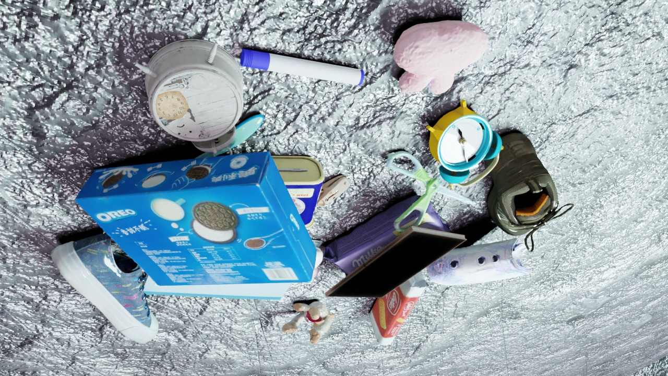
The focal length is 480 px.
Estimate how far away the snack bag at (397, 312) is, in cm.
95.0
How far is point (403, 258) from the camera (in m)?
0.790
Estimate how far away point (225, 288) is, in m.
0.785
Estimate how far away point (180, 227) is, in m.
0.574
